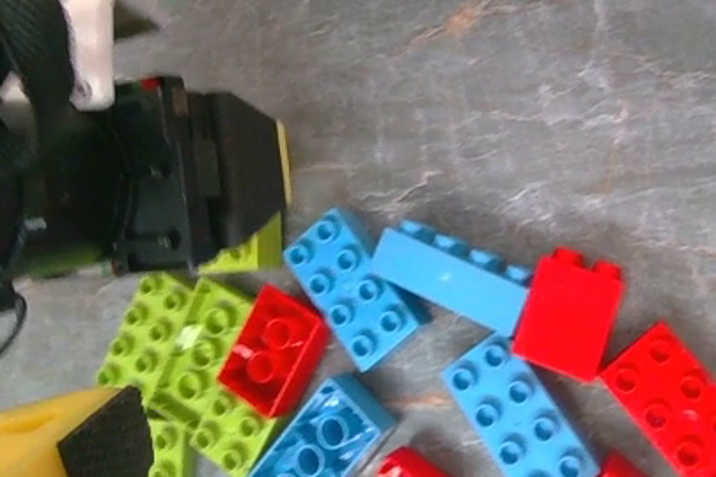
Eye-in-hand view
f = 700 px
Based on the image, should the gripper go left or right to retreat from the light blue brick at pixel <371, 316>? Right.
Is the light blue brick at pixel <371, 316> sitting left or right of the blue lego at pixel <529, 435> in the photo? Left.
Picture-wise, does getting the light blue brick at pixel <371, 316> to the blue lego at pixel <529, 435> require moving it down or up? Down.
